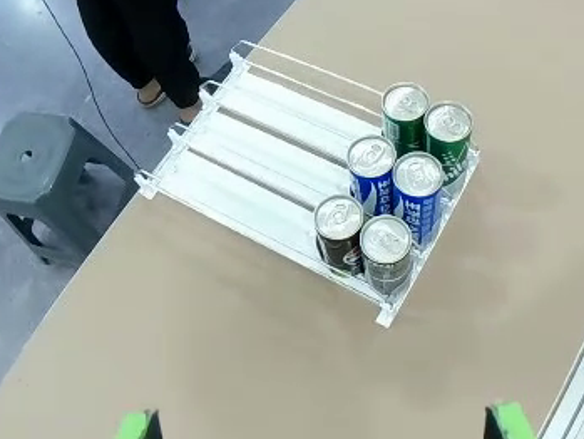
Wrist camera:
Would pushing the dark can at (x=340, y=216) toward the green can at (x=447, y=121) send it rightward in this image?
yes
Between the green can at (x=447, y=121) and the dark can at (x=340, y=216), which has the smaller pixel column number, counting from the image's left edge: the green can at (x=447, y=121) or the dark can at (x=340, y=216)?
the dark can
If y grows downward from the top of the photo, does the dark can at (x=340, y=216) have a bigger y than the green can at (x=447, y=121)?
yes
